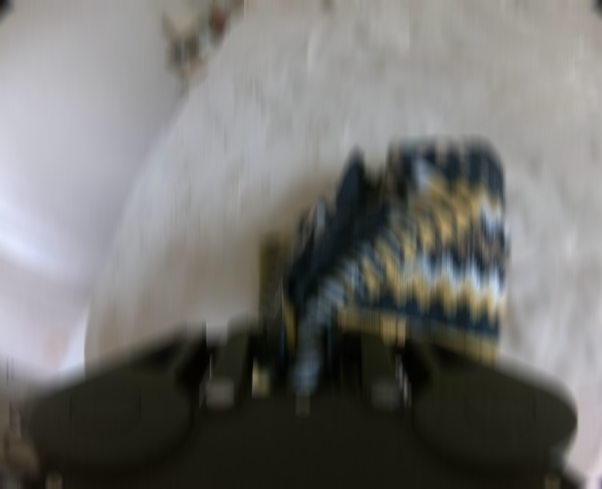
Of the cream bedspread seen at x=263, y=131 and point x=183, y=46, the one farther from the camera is point x=183, y=46.
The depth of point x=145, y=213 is 50.2 cm.
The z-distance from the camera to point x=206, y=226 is 37.2 cm.
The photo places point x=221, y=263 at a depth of 32.7 cm.
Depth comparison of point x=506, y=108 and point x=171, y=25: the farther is point x=171, y=25.
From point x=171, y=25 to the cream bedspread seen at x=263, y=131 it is 148.7 cm.
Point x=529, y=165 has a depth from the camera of 18.3 cm.
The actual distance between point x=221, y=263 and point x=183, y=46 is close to 160.6 cm.
